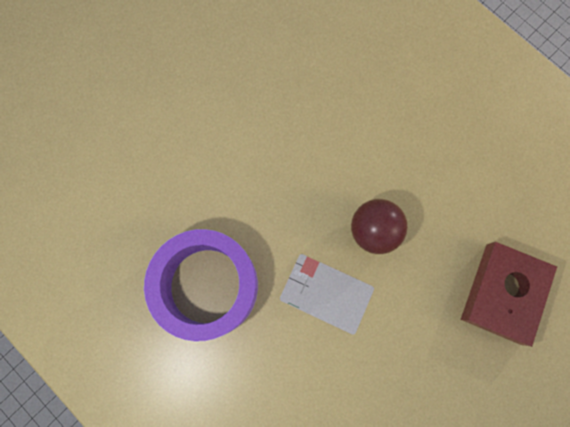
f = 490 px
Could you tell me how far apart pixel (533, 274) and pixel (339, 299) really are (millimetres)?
197

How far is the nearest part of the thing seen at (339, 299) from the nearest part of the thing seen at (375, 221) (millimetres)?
34

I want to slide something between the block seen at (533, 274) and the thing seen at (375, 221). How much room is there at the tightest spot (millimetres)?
88

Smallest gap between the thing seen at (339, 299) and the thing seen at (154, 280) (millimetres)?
24

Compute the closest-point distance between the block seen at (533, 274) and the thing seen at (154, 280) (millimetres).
213

